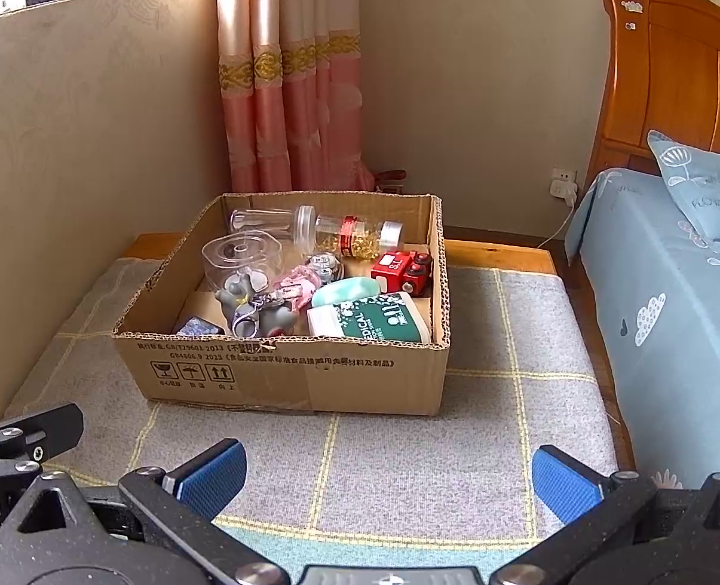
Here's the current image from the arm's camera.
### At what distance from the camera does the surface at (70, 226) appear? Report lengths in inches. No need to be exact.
18in

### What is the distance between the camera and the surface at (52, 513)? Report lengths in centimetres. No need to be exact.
7cm

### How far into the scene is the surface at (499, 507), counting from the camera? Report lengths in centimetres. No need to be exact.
27cm

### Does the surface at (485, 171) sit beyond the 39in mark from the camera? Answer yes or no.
yes

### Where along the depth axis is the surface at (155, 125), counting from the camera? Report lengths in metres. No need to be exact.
0.61m

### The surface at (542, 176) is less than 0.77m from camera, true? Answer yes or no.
no

